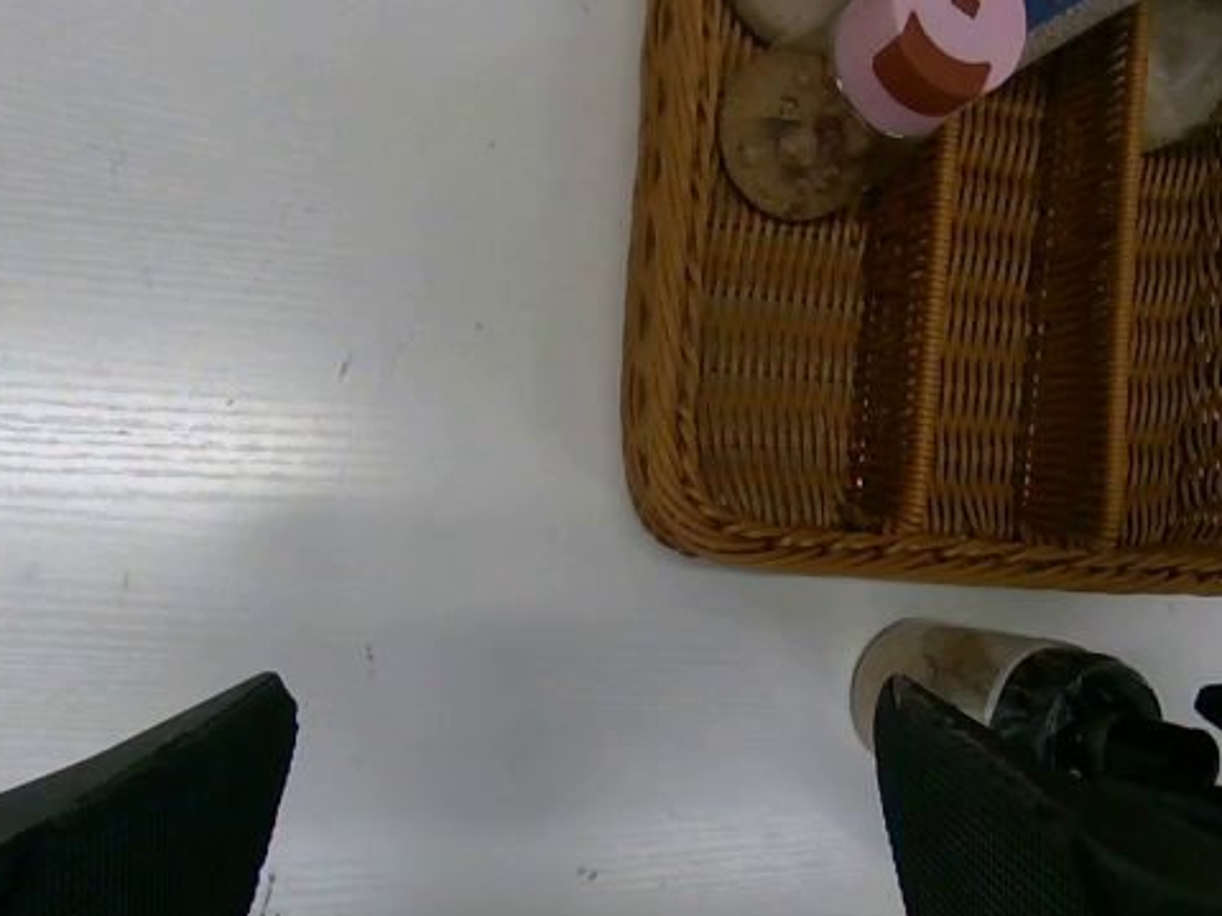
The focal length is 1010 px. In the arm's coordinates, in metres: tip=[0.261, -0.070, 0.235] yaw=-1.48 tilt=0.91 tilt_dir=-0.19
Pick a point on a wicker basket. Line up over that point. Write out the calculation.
Wicker basket: pixel (1029, 373)
Spot straight below the gripper: (394, 605)
Error right in the picture ≈ 0.267 m
Error up in the picture ≈ 0.099 m
Picture right, in the arm's axes = (cos(yaw), sin(yaw)) = (cos(-1.48), sin(-1.48)) = (0.091, -0.996)
Picture up, in the arm's axes = (-sin(yaw), cos(yaw)) = (0.996, 0.091)
Move = error right · picture right + error up · picture up = 0.267 · (0.091, -0.996) + 0.099 · (0.996, 0.091) = (0.123, -0.257) m
New position = tip + move = (0.261, -0.070) + (0.123, -0.257) = (0.384, -0.327) m
Distance to move = √(0.123² + (-0.257)²) = 0.285 m
Lined up before moving (within 0.02 m)? 0.285 ≥ 0.02, so no
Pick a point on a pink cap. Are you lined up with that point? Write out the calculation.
Pink cap: pixel (932, 36)
Spot straight below the gripper: (394, 605)
Error right in the picture ≈ 0.137 m
Error up in the picture ≈ 0.170 m
Picture right, in the arm's axes = (cos(yaw), sin(yaw)) = (cos(-1.48), sin(-1.48)) = (0.091, -0.996)
Picture up, in the arm's axes = (-sin(yaw), cos(yaw)) = (0.996, 0.091)
Move = error right · picture right + error up · picture up = 0.137 · (0.091, -0.996) + 0.170 · (0.996, 0.091) = (0.182, -0.121) m
New position = tip + move = (0.261, -0.070) + (0.182, -0.121) = (0.443, -0.191) m
Distance to move = √(0.182² + (-0.121)²) = 0.219 m
Lined up (within 0.02 m)? 0.219 ≥ 0.02, so no
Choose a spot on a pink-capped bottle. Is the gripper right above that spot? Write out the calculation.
Pink-capped bottle: pixel (868, 54)
Spot straight below the gripper: (394, 605)
Error right in the picture ≈ 0.125 m
Error up in the picture ≈ 0.169 m
Picture right, in the arm's axes = (cos(yaw), sin(yaw)) = (cos(-1.48), sin(-1.48)) = (0.091, -0.996)
Picture up, in the arm's axes = (-sin(yaw), cos(yaw)) = (0.996, 0.091)
Move = error right · picture right + error up · picture up = 0.125 · (0.091, -0.996) + 0.169 · (0.996, 0.091) = (0.180, -0.109) m
New position = tip + move = (0.261, -0.070) + (0.180, -0.109) = (0.441, -0.179) m
Distance to move = √(0.180² + (-0.109)²) = 0.210 m
Lined up (within 0.02 m)? 0.210 ≥ 0.02, so no
